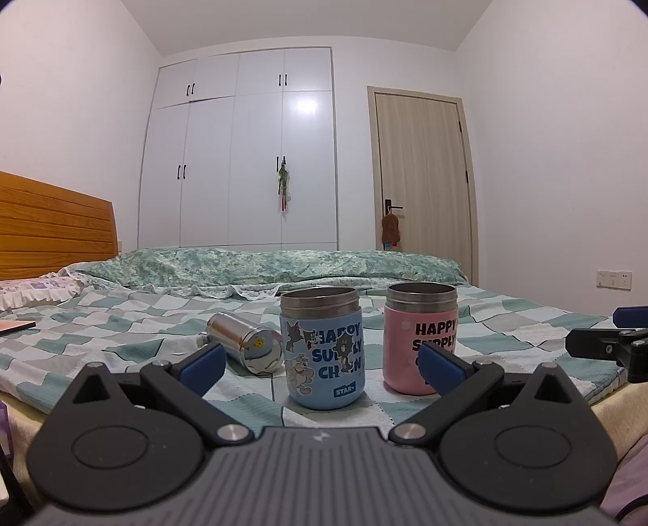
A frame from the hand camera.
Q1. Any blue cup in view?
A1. yep

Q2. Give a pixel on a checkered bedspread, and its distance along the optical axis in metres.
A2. (122, 324), 0.6 m

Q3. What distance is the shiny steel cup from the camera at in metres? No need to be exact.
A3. 0.4 m

